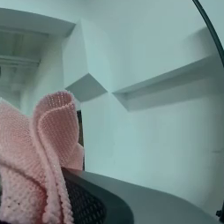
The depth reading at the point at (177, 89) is 0.85 metres.
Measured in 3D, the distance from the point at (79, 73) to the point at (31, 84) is 2.94 metres.
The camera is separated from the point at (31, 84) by 3.17 metres.
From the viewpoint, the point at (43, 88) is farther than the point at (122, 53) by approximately 1.43 metres.
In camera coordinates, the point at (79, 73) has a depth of 1.01 metres.
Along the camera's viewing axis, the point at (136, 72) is 0.86 metres out.
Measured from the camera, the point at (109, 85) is 1.03 metres away.
